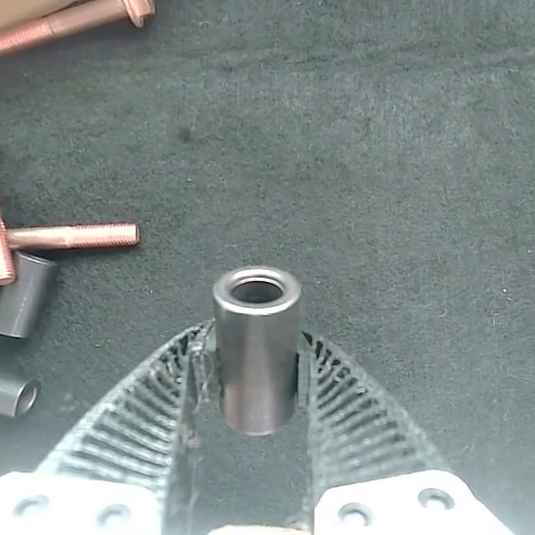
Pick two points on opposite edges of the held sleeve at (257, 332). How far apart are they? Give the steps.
Real size ≈ 4.1 cm
Opposite edges: (257, 266), (257, 435)
Apparent size = 435 - 266 = 169 px
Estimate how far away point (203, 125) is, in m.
0.231
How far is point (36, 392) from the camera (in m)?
0.228
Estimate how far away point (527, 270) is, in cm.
21.8
